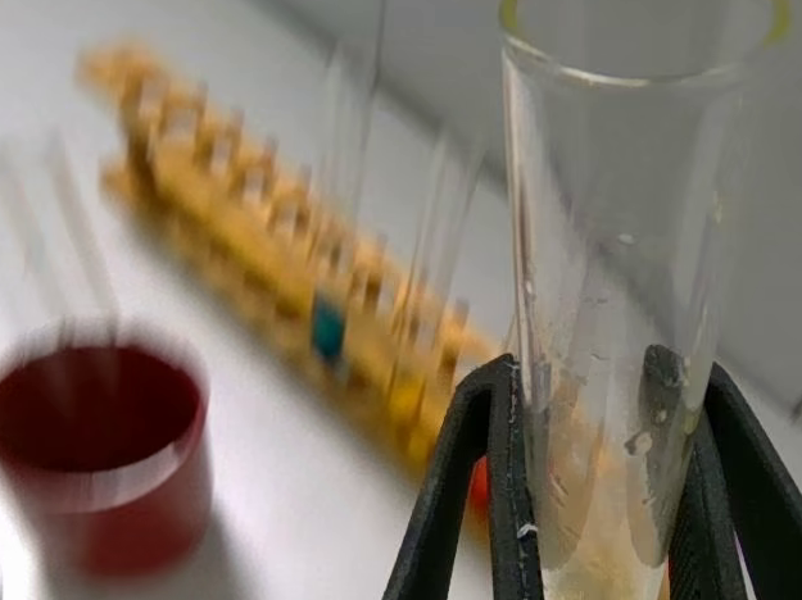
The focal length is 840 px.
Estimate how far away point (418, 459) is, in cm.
42.4
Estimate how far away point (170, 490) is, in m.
0.327
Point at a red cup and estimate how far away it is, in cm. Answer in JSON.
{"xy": [91, 401], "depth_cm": 35.1}
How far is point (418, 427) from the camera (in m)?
0.431
